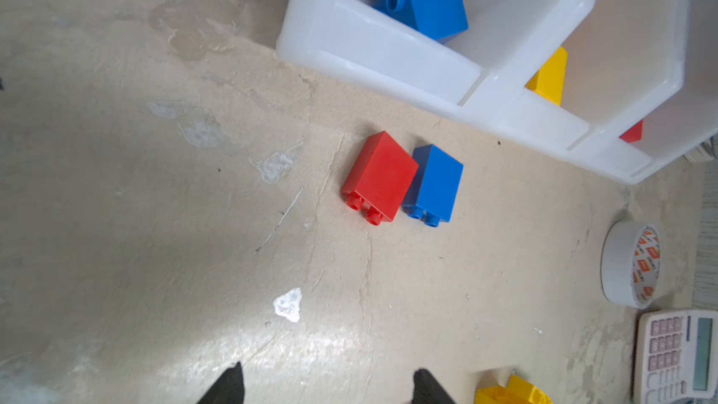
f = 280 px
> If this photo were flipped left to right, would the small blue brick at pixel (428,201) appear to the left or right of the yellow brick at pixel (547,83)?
right
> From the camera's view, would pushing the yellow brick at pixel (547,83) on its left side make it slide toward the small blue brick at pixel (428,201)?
no
